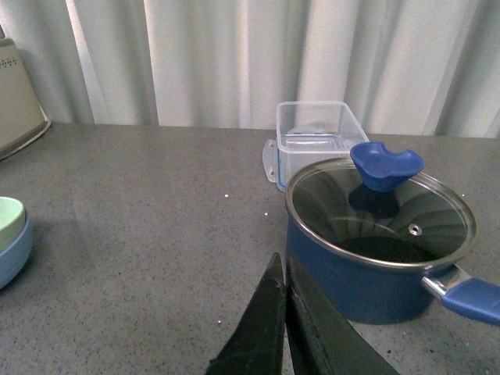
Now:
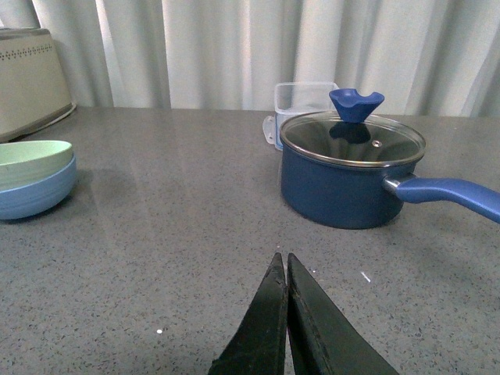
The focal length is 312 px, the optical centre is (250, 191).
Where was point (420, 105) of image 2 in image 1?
[439, 123]
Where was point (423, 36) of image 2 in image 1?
[448, 48]
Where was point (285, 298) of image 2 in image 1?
on the gripper
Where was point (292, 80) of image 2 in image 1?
[296, 97]
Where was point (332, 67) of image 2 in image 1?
[342, 82]
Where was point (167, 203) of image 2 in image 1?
[146, 278]
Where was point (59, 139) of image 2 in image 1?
[27, 171]
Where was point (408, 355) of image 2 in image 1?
out of view
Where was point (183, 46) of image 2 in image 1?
[170, 57]
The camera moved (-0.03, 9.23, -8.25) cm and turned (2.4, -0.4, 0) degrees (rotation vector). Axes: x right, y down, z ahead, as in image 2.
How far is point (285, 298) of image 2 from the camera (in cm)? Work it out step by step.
Same point in image 1: it moves with the camera, so can't triangulate
Depth by eye ≈ 7.9 cm
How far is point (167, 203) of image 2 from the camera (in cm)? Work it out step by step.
Same point in image 1: (146, 278)
Lens distortion: small
With the camera's turn undone = (146, 278) rotated by (-2.4, 0.4, 0) degrees = (147, 292)
Parallax in y = 292 - 203 = 89 px
Pixels from centre = 292 - 191 = 101 px
Depth = (focal length × move down - pixels from centre × move ahead) / parallax = (312 × 9.23 - 101 × (-8.25)) / 89 = (2879.76 - (-833.25)) / 89 = 3713.01 / 89 = 41.7 cm
